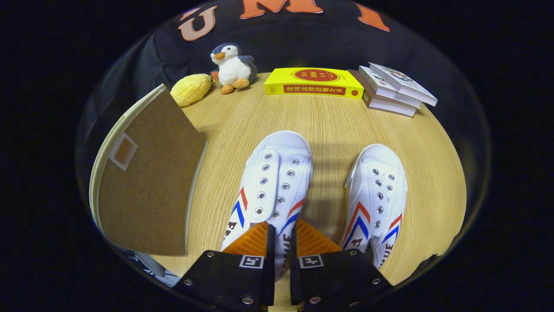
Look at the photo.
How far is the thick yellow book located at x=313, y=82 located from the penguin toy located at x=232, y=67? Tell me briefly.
I get 261mm.
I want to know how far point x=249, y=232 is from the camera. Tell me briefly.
I'd say 109mm.
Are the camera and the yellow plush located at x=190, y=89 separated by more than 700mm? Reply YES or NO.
NO
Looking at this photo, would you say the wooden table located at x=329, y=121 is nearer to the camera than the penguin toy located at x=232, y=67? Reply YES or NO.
YES
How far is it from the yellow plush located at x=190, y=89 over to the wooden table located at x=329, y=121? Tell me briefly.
I get 454mm.
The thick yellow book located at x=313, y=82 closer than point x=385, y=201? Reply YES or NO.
NO
